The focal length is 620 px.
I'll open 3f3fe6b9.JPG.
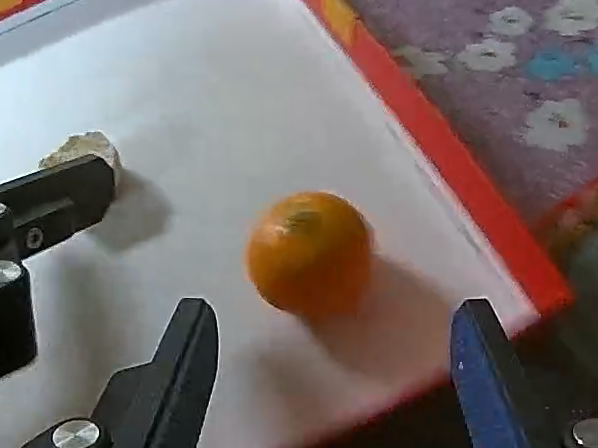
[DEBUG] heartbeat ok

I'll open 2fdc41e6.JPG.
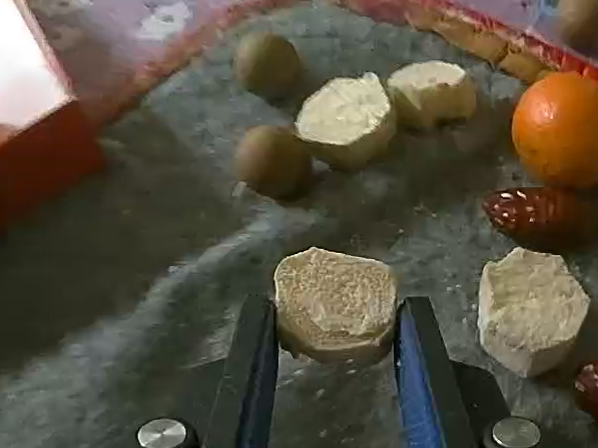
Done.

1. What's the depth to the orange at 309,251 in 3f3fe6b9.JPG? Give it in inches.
6.1 inches
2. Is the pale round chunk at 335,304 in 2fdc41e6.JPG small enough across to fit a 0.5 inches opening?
no
